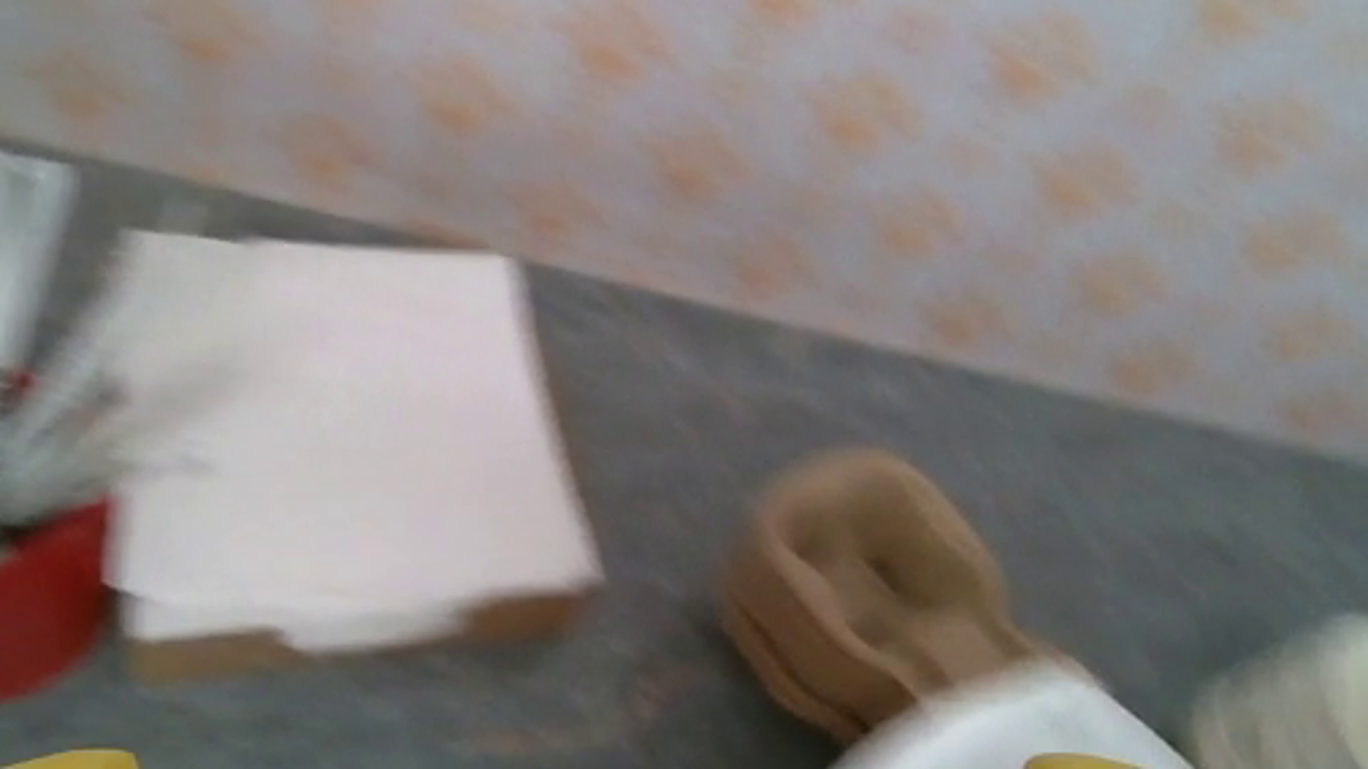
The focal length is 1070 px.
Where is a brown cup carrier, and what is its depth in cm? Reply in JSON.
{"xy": [862, 583], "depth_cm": 52.1}
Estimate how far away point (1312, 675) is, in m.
0.433
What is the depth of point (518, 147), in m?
0.623
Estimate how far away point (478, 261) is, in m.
0.580
